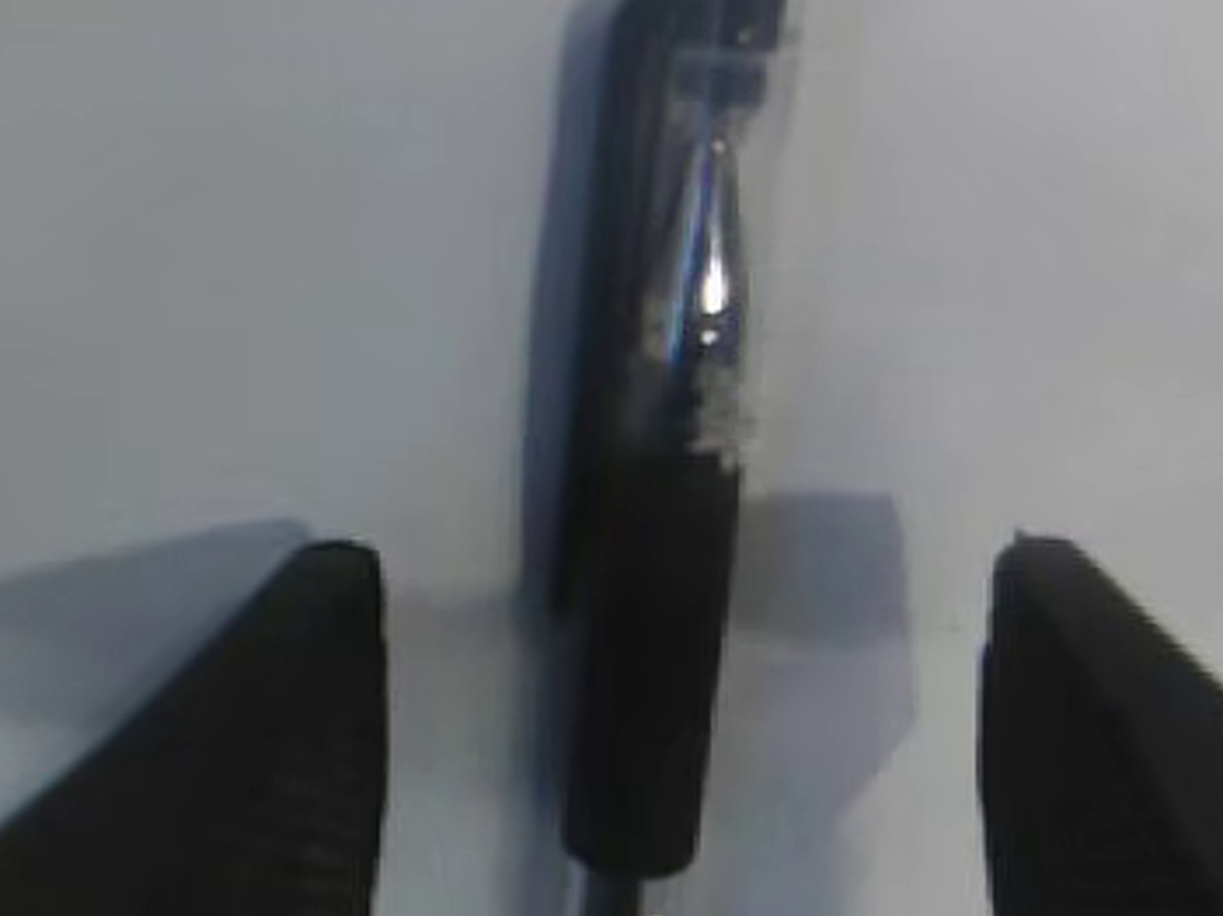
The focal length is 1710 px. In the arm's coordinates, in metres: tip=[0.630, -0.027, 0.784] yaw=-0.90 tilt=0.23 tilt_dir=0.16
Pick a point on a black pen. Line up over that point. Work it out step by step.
Black pen: pixel (674, 447)
Going straight down, the gripper lands at: (689, 661)
Gap right in the picture: about 0.000 m
Gap up in the picture: about 0.016 m
Picture right, in the arm's axes = (cos(yaw), sin(yaw)) = (cos(-0.90), sin(-0.90)) = (0.622, -0.783)
Picture up, in the arm's axes = (-sin(yaw), cos(yaw)) = (0.783, 0.622)
Move = gap right * picture right + gap up * picture up = 0.000 * (0.622, -0.783) + 0.016 * (0.783, 0.622) = (0.013, 0.010) m
Target = tip + move = (0.630, -0.027) + (0.013, 0.010) = (0.643, -0.017) m
Length of the move = sqrt(0.013^2 + 0.010^2) = 0.016 m
Lined up before moving (within 0.02 m)? 0.016 < 0.02, so yes
